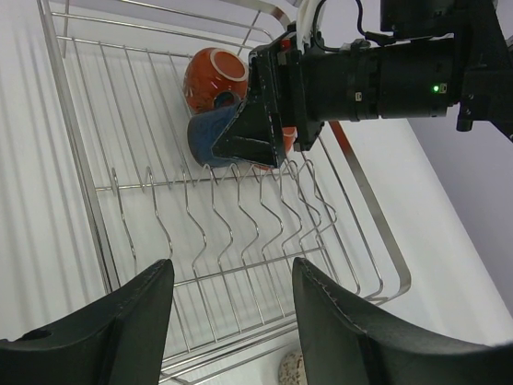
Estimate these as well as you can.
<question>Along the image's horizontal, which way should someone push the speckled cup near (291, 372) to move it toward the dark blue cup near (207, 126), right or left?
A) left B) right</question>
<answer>A) left</answer>
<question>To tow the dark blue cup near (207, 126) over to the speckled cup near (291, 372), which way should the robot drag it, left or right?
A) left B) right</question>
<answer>B) right</answer>
